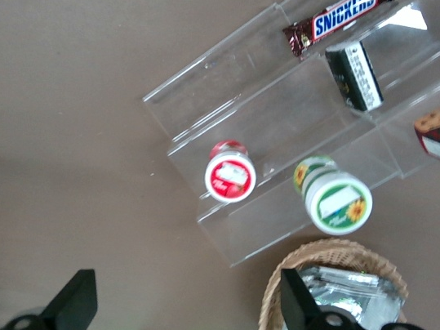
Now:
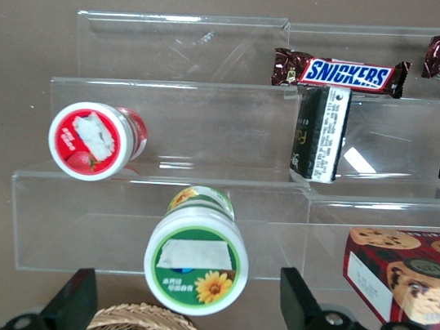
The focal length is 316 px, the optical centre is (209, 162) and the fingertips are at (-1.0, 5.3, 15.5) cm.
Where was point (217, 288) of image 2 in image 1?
[359, 209]
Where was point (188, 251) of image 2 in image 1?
[332, 202]
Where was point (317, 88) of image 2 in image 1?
[336, 52]
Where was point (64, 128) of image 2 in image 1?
[214, 180]
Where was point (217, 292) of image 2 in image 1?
[360, 211]
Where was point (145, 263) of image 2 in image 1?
[315, 220]
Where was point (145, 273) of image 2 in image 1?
[318, 224]
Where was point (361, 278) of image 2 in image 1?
[439, 150]
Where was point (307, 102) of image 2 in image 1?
[334, 64]
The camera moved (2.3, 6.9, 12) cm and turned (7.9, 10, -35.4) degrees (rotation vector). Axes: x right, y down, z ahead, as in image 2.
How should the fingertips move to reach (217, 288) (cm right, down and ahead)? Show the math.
Same point in image 1: (359, 209)
Lens distortion: small
Corrected for the turn = (359, 209) rotated by (-7.9, -10, 35.4) degrees = (238, 311)
Disparity in y = 311 - 288 = 23 px
Pixels from centre = 311 - 162 = 149 px
Depth = (focal length * move down - pixels from centre * move ahead) / disparity = (316 * 6.9 - 149 * 12) / 23 = (2180.4 - 1788) / 23 = 392.4 / 23 = 17.1 cm
Right of the camera = (x - centre x) * depth / focal length = (217 - 209) * 17.1 / 316 = 0.4 cm
Down from the camera = (y - centre y) * depth / focal length = (288 - 162) * 17.1 / 316 = 6.8 cm
Offset = (right, down, depth) - fingertips = (0.4, 6.8, 17.1) - (-1.0, 5.3, 15.5) = (1.4, 1.5, 1.6) cm
Between the fingers? maybe
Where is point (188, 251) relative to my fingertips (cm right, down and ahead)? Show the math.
Same point in image 1: (332, 202)
Lens distortion: small
Corrected for the turn = (332, 202) rotated by (-7.9, -10, 35.4) degrees = (221, 290)
Disparity in y = 290 - 251 = 39 px
Pixels from centre = 290 - 162 = 128 px
Depth = (focal length * move down - pixels from centre * move ahead) / disparity = (316 * 6.9 - 128 * 12) / 39 = (2180.4 - 1536) / 39 = 644.4 / 39 = 16.5 cm
Right of the camera = (x - centre x) * depth / focal length = (188 - 209) * 16.5 / 316 = -1.1 cm
Down from the camera = (y - centre y) * depth / focal length = (251 - 162) * 16.5 / 316 = 4.6 cm
Offset = (right, down, depth) - fingertips = (-1.1, 4.6, 16.5) - (-1.0, 5.3, 15.5) = (-0.1, -0.7, 1.0) cm
Between the fingers? maybe
